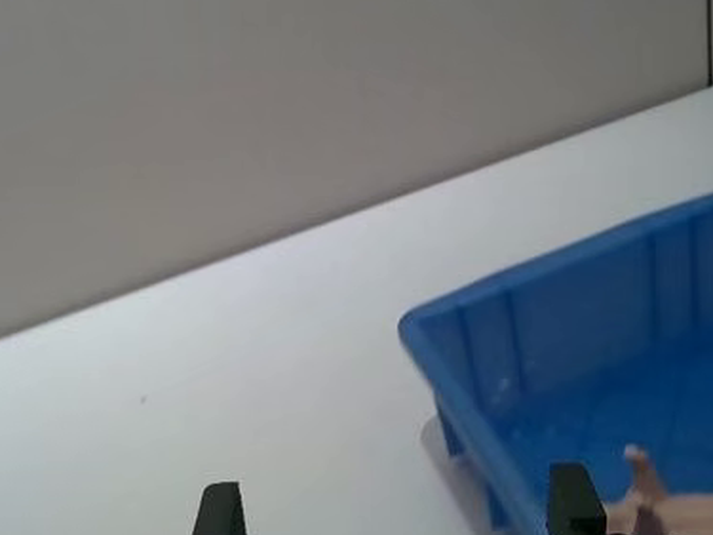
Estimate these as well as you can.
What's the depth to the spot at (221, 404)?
0.405m

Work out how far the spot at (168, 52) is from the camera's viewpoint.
0.486m

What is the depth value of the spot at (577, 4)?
0.559m

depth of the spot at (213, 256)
0.555m

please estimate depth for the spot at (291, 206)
0.558m

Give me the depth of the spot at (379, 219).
0.539m

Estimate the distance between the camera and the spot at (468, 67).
0.554m

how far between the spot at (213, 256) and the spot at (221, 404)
0.173m

